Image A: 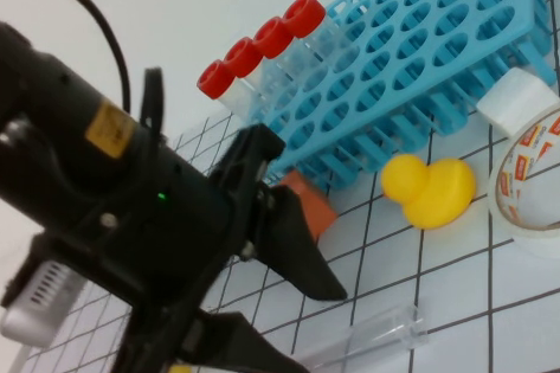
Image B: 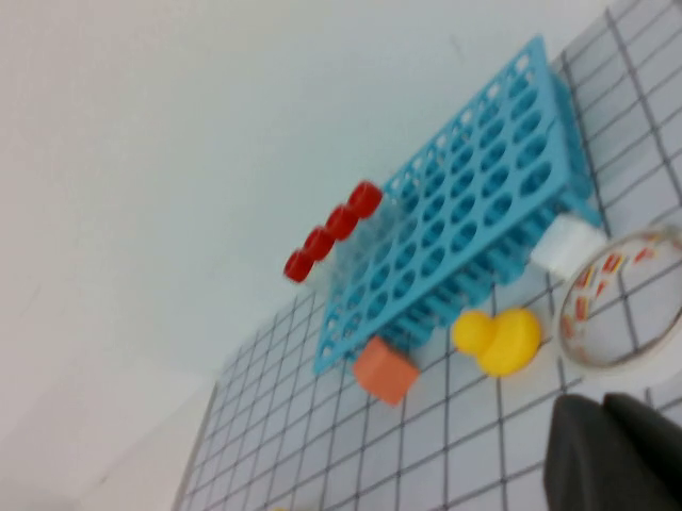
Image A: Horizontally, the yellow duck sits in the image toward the right.
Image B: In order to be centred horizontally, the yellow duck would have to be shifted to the left.
